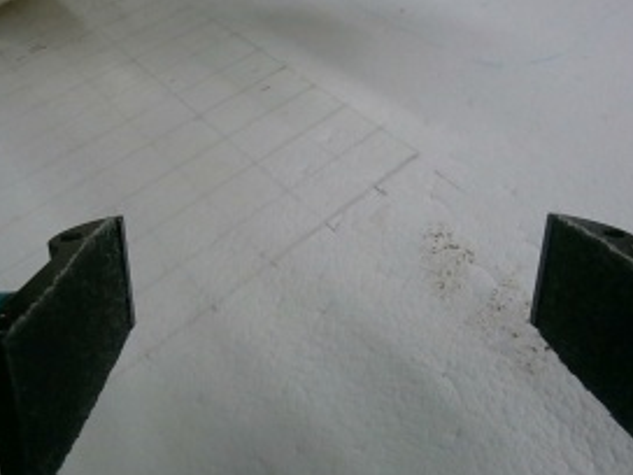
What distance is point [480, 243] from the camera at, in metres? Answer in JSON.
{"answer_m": 0.168}

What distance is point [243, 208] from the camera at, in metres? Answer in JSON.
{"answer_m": 0.179}

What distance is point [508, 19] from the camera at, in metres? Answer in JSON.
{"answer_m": 0.246}

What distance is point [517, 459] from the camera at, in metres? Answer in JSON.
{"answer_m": 0.129}

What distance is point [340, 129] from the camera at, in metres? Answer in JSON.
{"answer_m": 0.202}

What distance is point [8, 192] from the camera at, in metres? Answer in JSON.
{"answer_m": 0.188}

